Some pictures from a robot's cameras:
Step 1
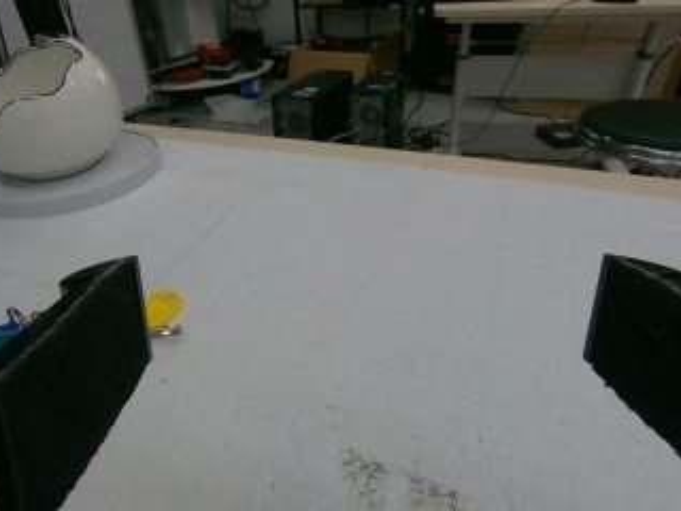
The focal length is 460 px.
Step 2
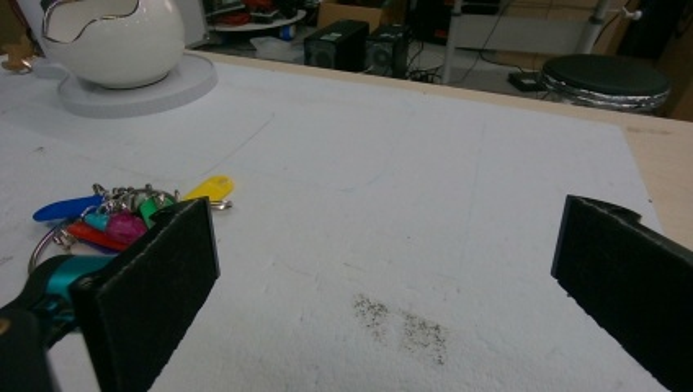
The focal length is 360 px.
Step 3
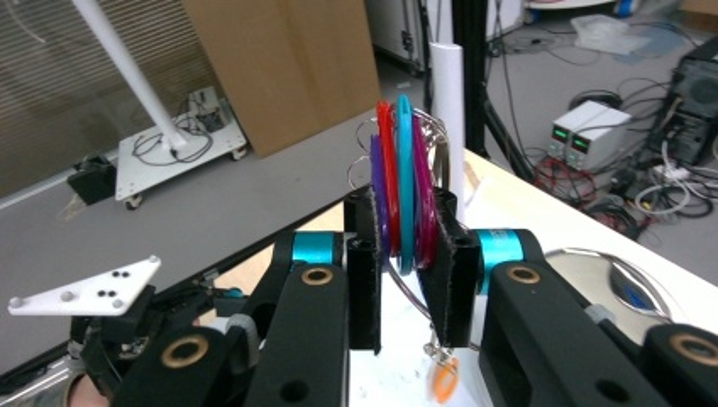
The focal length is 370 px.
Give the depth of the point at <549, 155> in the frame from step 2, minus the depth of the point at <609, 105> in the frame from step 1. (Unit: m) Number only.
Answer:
-0.764
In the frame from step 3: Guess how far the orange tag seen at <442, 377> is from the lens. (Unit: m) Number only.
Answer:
0.342
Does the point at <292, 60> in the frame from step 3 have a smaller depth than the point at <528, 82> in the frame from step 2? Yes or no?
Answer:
Yes.
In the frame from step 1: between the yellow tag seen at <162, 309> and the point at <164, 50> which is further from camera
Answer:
point at <164, 50>
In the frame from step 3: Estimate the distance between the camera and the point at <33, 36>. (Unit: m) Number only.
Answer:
1.762
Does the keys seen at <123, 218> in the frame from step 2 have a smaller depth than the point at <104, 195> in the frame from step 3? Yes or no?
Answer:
Yes.
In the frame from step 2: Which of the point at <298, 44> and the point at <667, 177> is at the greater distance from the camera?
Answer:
point at <298, 44>
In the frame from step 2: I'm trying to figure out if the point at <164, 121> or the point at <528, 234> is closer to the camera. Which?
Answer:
point at <528, 234>
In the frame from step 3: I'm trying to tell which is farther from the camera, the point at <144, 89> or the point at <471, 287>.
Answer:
point at <144, 89>
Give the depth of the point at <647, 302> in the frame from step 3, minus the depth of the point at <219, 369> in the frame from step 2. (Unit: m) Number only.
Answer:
0.072
